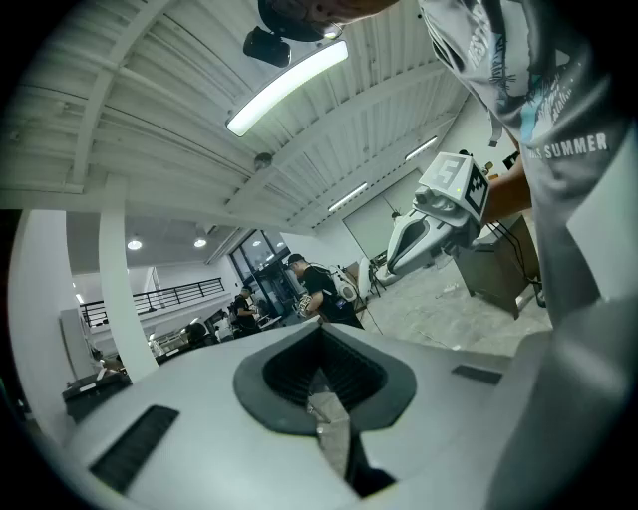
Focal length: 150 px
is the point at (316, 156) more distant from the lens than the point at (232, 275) no
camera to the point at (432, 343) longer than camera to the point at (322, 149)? no
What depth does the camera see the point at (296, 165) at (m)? 2.09
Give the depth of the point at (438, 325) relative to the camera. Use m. 1.33
